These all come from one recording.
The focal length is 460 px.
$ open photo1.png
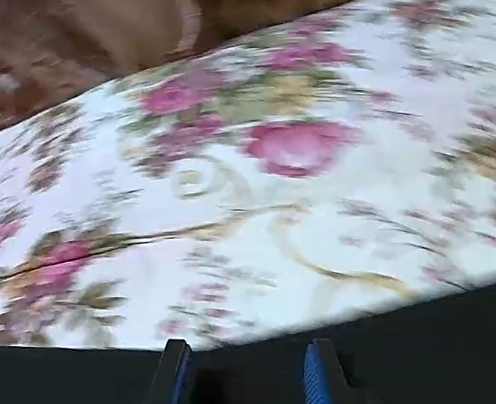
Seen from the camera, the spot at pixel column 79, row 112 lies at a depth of 16 inches.
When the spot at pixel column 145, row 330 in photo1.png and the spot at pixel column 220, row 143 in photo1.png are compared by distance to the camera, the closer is the spot at pixel column 145, row 330 in photo1.png.
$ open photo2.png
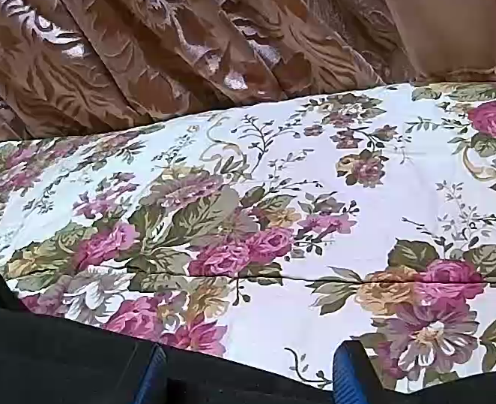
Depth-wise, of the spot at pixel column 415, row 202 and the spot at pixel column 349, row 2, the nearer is the spot at pixel column 415, row 202.
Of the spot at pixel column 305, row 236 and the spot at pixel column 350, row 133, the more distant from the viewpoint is the spot at pixel column 350, row 133.
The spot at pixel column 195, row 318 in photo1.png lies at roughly 7 inches from the camera.
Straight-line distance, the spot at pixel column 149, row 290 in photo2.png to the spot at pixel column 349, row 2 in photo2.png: 14 inches.
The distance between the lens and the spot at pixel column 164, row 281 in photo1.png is 8 inches.
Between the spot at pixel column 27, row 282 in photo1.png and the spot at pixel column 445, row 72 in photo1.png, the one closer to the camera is the spot at pixel column 27, row 282 in photo1.png.
